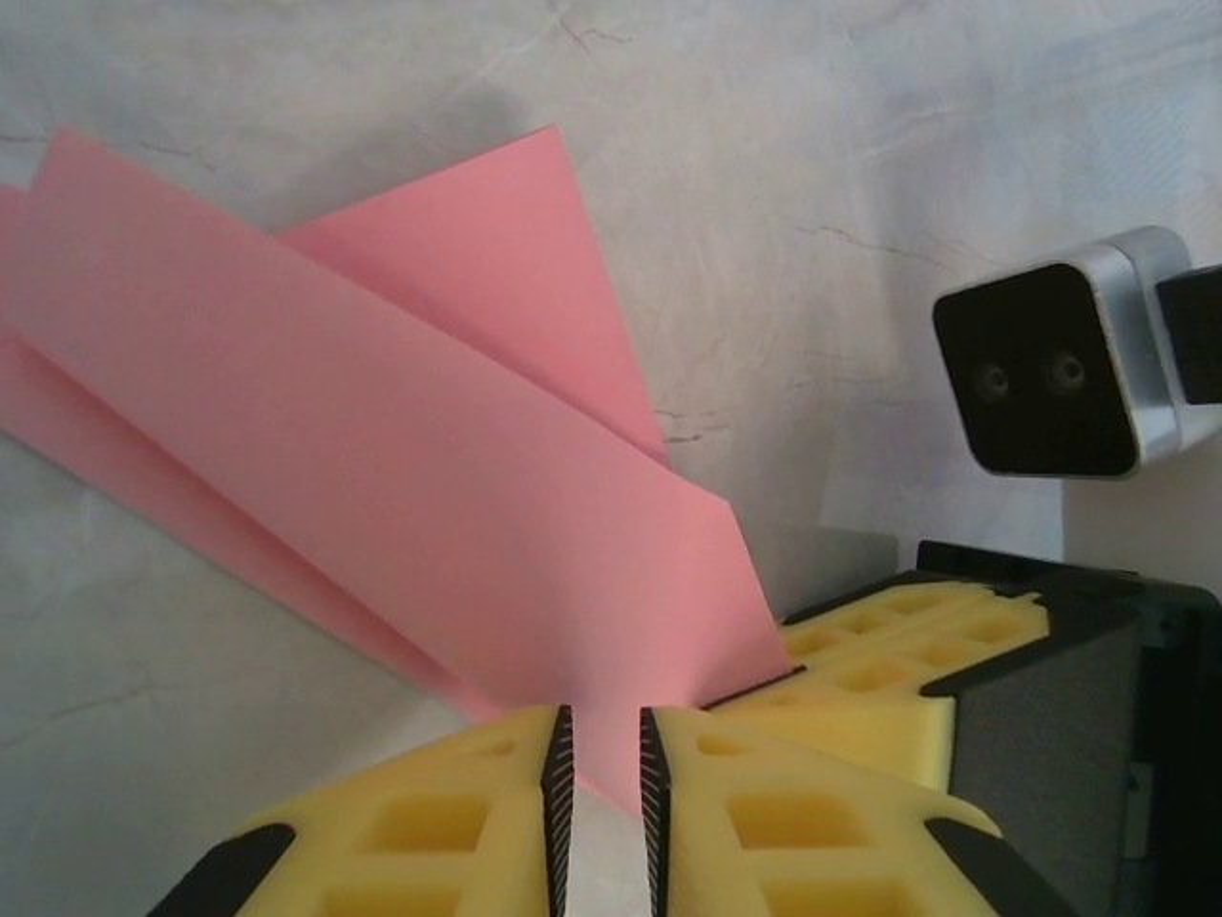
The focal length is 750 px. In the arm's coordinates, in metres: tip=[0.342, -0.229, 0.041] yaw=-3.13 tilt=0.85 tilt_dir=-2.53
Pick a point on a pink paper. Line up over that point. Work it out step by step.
Pink paper: at (516, 535)
Spot straight below the gripper: (529, 713)
Gap right in the image ≈ -0.003 m
Gap up in the image ≈ 0.025 m
Image right, in the arm's axes = (cos(yaw), sin(yaw)) = (cos(-3.13), sin(-3.13)) = (-1.000, -0.012)
Image up, in the arm's axes = (-sin(yaw), cos(yaw)) = (0.012, -1.000)
Move = gap right · image right + gap up · image up = -0.003 · (-1.000, -0.012) + 0.025 · (0.012, -1.000) = (0.003, -0.025) m
Target = tip + move = (0.342, -0.229) + (0.003, -0.025) = (0.345, -0.254) m
Length of the move = √(0.003² + (-0.025)²) = 0.025 m
Lined up before moving (within 0.02 m)? 0.025 ≥ 0.02, so no
